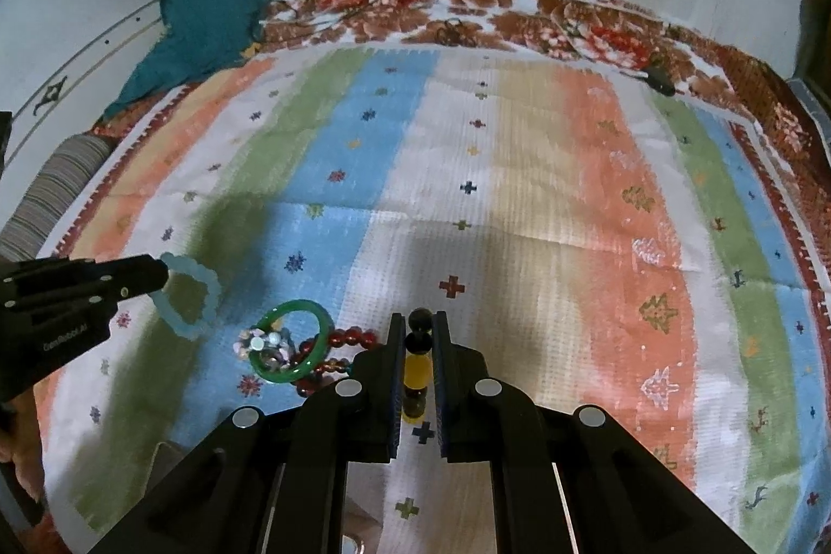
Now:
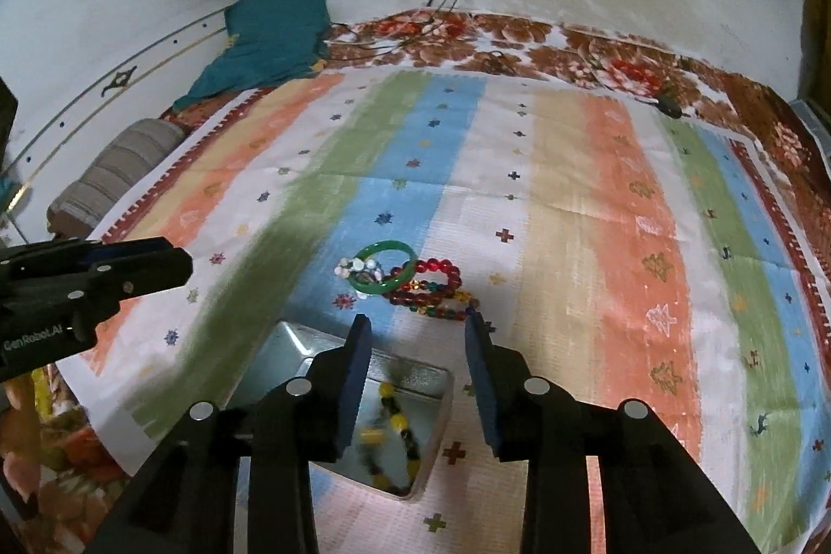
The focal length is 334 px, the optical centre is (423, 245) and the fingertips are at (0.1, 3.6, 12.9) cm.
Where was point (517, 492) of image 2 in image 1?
out of view
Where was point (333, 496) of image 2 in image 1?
out of view
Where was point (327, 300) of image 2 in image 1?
[230, 384]
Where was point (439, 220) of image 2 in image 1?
[363, 266]
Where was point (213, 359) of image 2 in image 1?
[130, 449]
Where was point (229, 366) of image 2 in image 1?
[141, 458]
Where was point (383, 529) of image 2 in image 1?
out of view
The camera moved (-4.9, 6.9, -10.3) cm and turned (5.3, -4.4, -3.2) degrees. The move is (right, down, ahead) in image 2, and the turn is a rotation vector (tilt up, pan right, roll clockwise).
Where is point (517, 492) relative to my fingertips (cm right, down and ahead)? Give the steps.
Match in image 1: out of view, so can't triangulate
Depth ≈ 18.9 cm
Right of the camera ≈ 7.0 cm
Down from the camera ≈ 18.2 cm
From the fingertips = (right, down, depth) − fingertips = (7.0, 18.2, 18.9) − (0.1, 3.6, 12.9) = (6.9, 14.6, 6.0) cm
If I closed now, would that point be between the fingertips? no
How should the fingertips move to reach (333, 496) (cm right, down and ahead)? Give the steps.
Match in image 1: out of view, so can't triangulate
Depth ≈ 19.1 cm
Right of the camera ≈ -6.8 cm
Down from the camera ≈ 18.9 cm
From the fingertips = (right, down, depth) − fingertips = (-6.8, 18.9, 19.1) − (0.1, 3.6, 12.9) = (-6.9, 15.3, 6.2) cm
If I closed now, would that point be between the fingertips? no
